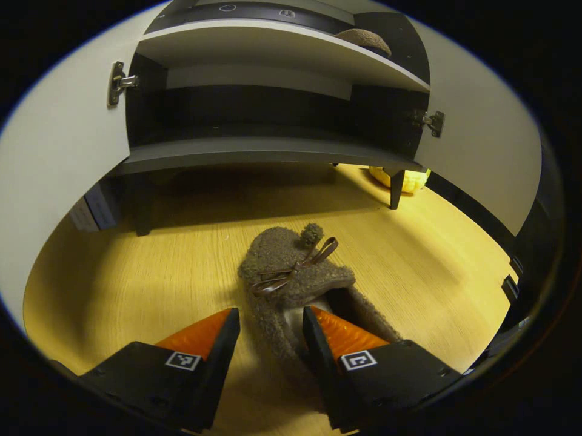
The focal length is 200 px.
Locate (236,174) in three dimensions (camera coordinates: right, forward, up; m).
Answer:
(-0.120, 0.412, 0.111)

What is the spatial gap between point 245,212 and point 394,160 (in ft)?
0.853

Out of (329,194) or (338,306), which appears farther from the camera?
(329,194)

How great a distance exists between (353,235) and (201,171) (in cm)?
36.2

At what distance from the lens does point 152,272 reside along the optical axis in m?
0.175

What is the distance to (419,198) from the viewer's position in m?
0.475

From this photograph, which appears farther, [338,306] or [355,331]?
[338,306]

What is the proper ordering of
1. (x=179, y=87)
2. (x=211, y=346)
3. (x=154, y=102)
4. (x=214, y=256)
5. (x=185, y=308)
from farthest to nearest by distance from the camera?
(x=179, y=87) → (x=154, y=102) → (x=214, y=256) → (x=185, y=308) → (x=211, y=346)

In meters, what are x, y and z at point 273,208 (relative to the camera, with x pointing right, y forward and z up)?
(-0.030, 0.321, 0.018)

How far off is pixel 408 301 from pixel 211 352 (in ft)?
0.768

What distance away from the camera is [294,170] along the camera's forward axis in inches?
18.68

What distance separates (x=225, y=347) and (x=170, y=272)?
0.139 m

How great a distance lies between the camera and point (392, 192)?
366 mm

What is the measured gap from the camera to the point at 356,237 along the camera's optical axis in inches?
11.52

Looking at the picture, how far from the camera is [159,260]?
0.632ft

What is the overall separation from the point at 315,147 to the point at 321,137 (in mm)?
94

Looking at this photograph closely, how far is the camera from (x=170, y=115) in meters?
0.331

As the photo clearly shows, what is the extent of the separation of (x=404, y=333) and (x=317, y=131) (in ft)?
1.409

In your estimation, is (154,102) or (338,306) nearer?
(338,306)

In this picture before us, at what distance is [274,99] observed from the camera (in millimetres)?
394

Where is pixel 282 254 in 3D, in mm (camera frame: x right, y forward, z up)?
(-7, 182, -40)

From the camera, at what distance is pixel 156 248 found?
8.08 inches

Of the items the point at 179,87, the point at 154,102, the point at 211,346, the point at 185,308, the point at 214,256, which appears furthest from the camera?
the point at 179,87
